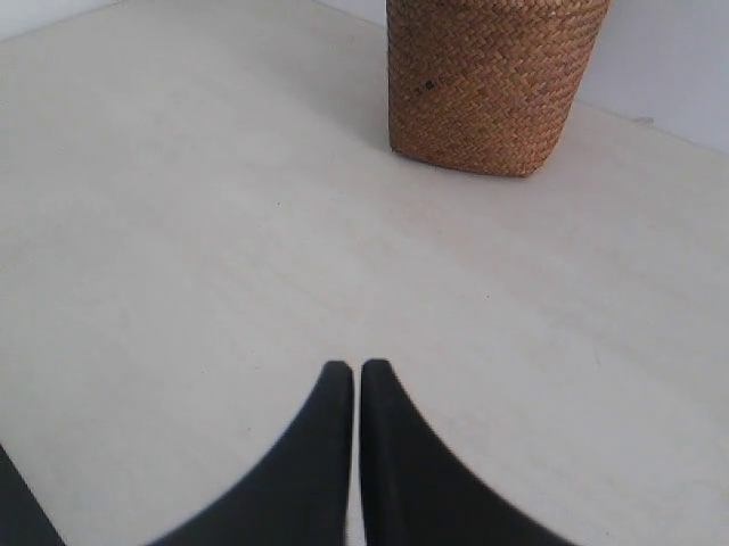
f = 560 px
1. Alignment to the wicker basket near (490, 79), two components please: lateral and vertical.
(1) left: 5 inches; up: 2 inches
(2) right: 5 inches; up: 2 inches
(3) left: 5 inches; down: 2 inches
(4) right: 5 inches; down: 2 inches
(2) right: 5 inches; up: 2 inches
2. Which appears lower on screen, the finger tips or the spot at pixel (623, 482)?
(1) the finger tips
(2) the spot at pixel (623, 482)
(2) the spot at pixel (623, 482)
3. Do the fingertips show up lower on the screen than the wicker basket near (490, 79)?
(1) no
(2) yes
(2) yes
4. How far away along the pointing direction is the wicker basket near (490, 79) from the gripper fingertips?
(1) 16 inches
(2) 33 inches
(1) 16 inches
